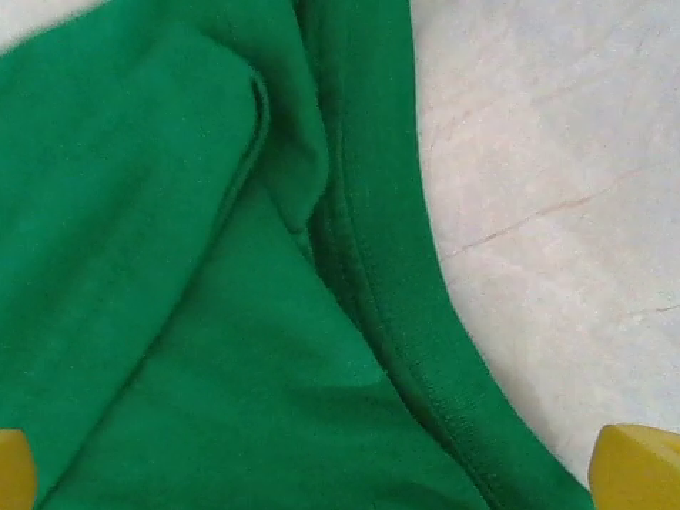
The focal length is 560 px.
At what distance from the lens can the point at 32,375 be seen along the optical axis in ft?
0.443

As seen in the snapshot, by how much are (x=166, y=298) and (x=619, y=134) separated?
0.119m

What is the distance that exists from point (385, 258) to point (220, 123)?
53 mm

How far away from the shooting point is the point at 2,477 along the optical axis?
0.271ft

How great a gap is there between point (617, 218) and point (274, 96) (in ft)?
0.297

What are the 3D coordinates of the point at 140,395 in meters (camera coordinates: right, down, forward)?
(-0.052, 0.036, 0.142)

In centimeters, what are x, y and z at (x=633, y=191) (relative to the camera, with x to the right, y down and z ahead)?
(7.3, -1.6, 14.4)

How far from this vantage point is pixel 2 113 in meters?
0.142

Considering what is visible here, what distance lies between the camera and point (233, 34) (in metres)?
0.131

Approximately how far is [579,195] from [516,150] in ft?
0.064

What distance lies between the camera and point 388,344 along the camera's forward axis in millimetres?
145

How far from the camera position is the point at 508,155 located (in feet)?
0.471

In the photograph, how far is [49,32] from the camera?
139 mm

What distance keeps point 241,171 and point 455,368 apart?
0.073 m

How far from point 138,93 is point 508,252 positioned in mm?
101

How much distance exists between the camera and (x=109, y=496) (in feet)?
0.469

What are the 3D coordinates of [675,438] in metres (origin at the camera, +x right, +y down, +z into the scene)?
(0.050, 0.027, 0.087)

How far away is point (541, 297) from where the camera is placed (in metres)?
0.147
